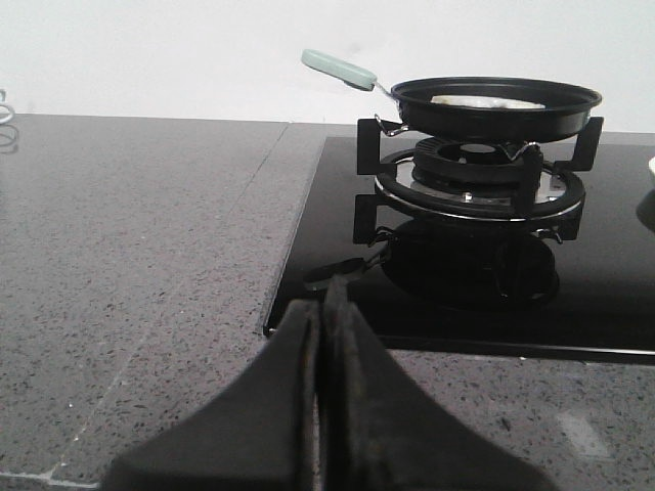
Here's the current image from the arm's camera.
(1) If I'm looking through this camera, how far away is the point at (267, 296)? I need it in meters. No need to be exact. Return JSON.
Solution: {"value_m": 0.29}
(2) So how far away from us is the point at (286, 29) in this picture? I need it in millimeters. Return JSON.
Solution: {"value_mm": 668}
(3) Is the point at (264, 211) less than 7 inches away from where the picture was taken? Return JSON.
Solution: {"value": false}
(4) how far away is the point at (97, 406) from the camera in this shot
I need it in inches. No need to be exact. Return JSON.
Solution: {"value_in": 8}
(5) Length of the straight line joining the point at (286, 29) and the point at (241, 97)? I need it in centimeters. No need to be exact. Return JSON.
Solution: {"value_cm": 11}
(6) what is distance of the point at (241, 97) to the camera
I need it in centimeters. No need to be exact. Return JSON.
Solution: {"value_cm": 71}
